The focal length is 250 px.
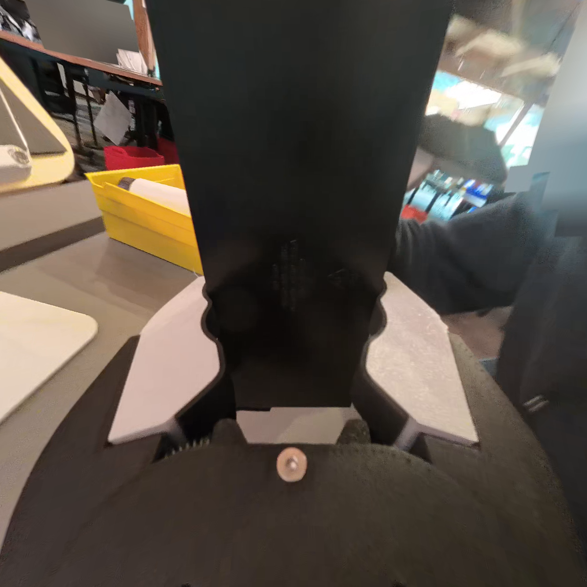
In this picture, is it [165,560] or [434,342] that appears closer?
[165,560]

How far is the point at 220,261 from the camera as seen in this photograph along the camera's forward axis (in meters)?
0.095

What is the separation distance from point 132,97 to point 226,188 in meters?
3.448

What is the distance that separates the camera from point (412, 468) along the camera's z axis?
4.8 cm

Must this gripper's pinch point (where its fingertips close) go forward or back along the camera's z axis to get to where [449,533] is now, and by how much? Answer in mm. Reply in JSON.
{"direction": "back", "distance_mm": 102}

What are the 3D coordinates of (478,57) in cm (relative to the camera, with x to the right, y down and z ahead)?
(296.1, -379.6, 395.3)

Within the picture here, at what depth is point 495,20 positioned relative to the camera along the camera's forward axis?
3.038 m

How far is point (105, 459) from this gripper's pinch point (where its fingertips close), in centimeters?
10.9

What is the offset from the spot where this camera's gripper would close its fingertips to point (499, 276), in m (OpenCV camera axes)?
(0.283, -0.013, 0.197)

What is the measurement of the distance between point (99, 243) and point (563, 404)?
2.032 ft

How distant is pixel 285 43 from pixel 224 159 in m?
0.031

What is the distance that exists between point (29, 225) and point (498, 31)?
5.312m

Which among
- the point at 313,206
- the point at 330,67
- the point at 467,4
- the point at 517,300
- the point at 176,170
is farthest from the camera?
the point at 467,4

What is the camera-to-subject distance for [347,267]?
94mm

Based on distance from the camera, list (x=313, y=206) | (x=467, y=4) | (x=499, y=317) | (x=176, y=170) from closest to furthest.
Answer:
(x=313, y=206) < (x=176, y=170) < (x=499, y=317) < (x=467, y=4)

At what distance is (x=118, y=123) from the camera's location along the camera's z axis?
2.743m

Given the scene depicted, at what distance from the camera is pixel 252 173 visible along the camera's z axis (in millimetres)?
76

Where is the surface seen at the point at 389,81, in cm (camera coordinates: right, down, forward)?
(2.4, -5.3, 6.2)

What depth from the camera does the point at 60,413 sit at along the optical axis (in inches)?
8.32

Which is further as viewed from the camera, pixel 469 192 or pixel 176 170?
pixel 469 192

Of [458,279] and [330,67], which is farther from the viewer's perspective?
[458,279]

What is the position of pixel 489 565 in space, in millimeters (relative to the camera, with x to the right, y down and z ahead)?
(30, 42, 38)

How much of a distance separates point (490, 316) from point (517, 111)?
401.4 cm

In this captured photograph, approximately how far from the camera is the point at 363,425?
0.062m

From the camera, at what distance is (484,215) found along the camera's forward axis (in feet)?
1.124

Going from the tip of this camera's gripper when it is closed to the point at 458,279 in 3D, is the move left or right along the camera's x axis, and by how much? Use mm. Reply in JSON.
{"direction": "right", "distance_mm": 249}

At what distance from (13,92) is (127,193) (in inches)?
5.99
